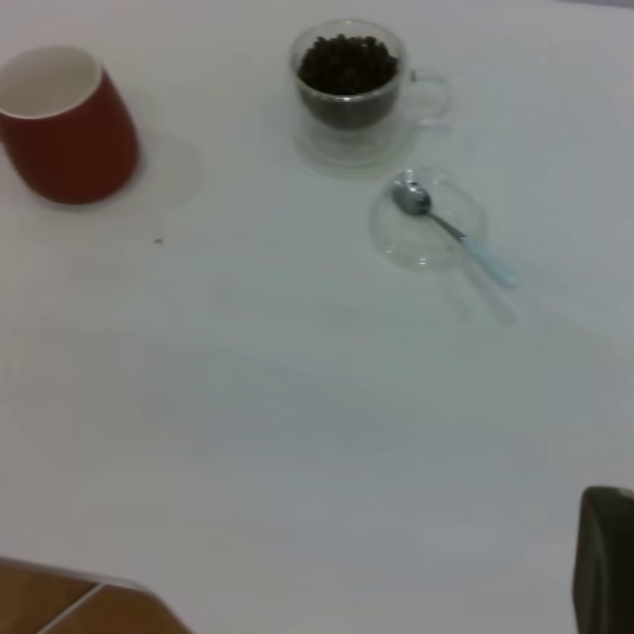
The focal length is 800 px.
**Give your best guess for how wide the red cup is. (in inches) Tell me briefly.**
Close to 3 in.

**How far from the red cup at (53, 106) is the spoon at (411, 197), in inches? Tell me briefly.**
I get 10 in.

